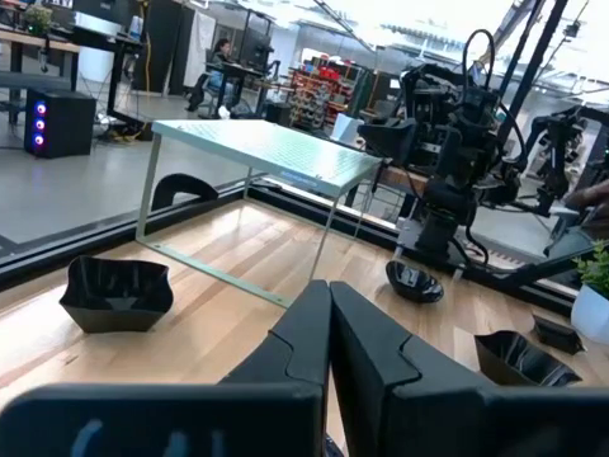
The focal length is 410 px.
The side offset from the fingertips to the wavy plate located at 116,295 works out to 18.5 centimeters to the left.
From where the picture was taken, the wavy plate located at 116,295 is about 39.7 centimeters away.
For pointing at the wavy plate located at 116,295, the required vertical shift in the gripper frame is down.
